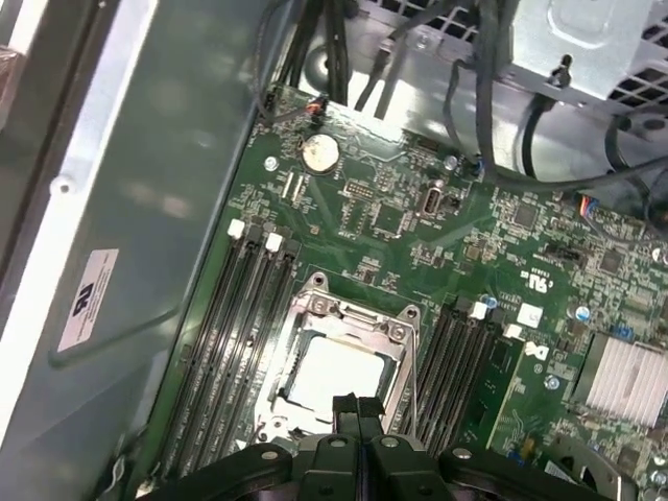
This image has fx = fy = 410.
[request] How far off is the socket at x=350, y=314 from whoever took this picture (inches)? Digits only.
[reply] 9.1
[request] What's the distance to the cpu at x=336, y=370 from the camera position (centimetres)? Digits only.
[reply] 22.9
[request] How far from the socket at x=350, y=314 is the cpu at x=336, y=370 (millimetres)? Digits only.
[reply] 31
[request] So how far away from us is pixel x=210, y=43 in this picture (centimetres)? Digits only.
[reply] 13.3
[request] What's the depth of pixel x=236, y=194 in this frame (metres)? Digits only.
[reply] 0.232
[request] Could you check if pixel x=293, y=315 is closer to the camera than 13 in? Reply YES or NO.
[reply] YES
